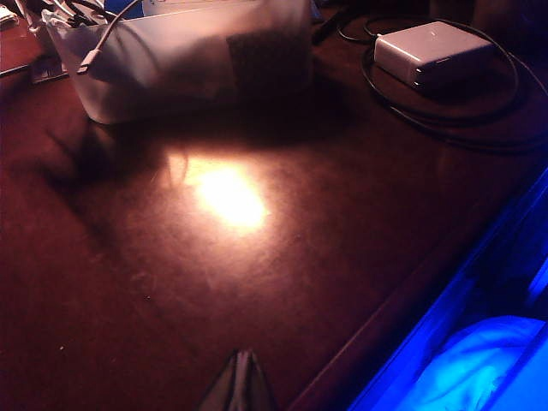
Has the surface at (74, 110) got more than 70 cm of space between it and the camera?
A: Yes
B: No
B
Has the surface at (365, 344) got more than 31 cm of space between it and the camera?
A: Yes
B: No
B
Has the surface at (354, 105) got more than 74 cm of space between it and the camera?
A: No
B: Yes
A
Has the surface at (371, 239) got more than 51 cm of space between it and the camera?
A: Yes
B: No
B
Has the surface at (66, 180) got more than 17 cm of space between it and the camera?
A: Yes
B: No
A
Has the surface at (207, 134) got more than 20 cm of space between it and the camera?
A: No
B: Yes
B
